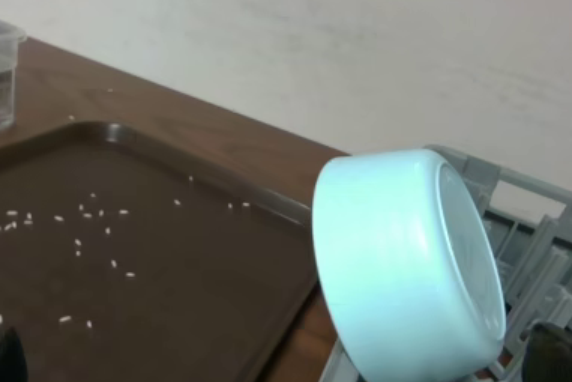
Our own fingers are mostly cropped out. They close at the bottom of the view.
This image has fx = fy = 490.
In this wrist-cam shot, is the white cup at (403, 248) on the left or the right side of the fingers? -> right
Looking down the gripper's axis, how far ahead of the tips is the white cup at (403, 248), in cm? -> 8.8
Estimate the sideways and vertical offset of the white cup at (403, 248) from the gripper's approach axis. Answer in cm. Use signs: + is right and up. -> 4.8, -2.7
